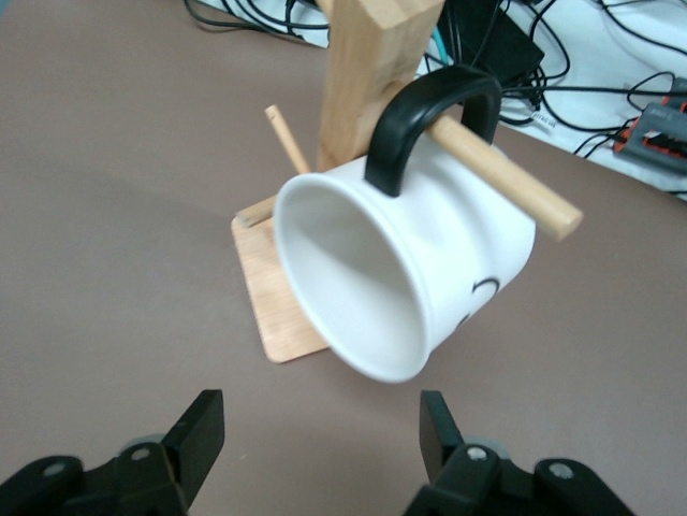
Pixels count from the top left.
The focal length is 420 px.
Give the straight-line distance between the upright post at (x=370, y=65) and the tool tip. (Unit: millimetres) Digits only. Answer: 132
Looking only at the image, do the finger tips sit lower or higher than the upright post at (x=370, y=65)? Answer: lower
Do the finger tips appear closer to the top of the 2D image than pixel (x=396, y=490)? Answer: yes
